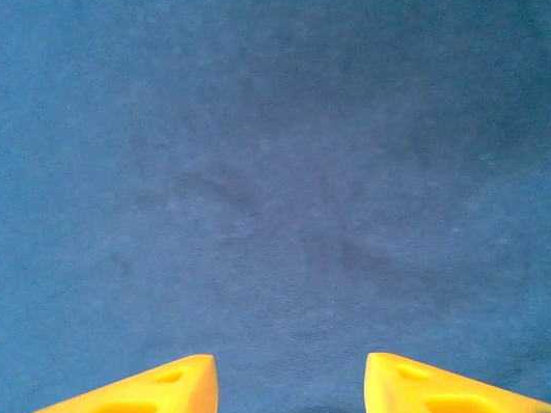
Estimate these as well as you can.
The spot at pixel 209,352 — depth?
19.1 centimeters.

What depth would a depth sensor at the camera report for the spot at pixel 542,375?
14.7 centimeters.

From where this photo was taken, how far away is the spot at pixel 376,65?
13.6 centimeters.

